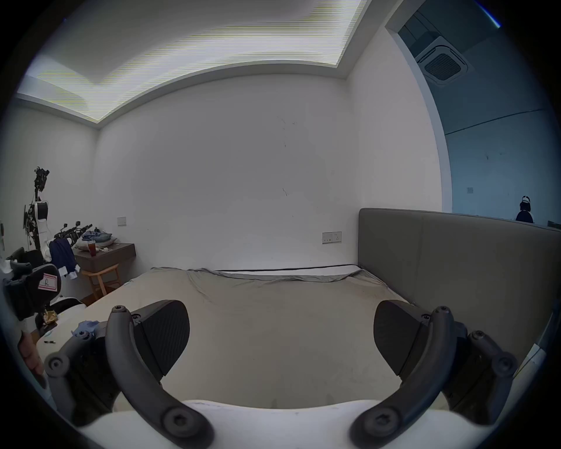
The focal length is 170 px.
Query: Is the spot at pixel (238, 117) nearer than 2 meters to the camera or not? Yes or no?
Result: Yes.
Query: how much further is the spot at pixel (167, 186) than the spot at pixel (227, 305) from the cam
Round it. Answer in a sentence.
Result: The camera's distance to the spot at pixel (167, 186) is greater than its distance to the spot at pixel (227, 305) by 0.4 meters.
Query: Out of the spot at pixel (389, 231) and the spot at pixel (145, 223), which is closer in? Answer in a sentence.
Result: For the spot at pixel (389, 231) versus the spot at pixel (145, 223), closer to the camera is the spot at pixel (389, 231).
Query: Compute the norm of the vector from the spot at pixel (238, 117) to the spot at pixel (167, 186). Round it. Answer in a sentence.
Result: Measured point to point, the spot at pixel (238, 117) and the spot at pixel (167, 186) are 0.9 meters apart.
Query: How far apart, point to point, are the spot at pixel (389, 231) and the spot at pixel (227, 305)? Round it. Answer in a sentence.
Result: The direct distance between the spot at pixel (389, 231) and the spot at pixel (227, 305) works out to 1.1 meters.
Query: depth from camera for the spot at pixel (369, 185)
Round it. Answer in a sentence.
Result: The distance from the camera to the spot at pixel (369, 185) is 1.2 meters.
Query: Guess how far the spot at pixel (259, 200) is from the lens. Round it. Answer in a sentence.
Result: Looking through the camera, the spot at pixel (259, 200) is about 1.3 meters away.
